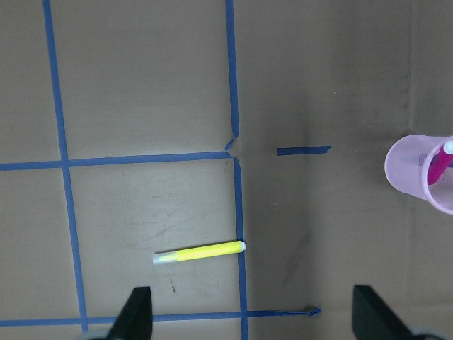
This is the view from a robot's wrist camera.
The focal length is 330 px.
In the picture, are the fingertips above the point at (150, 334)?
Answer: Yes
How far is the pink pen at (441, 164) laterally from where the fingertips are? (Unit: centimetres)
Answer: 23.3 cm right
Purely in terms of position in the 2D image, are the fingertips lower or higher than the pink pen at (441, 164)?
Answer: Lower
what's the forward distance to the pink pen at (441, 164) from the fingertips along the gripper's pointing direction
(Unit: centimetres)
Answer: Approx. 22.0 cm
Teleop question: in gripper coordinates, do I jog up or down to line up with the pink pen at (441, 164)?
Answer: Up
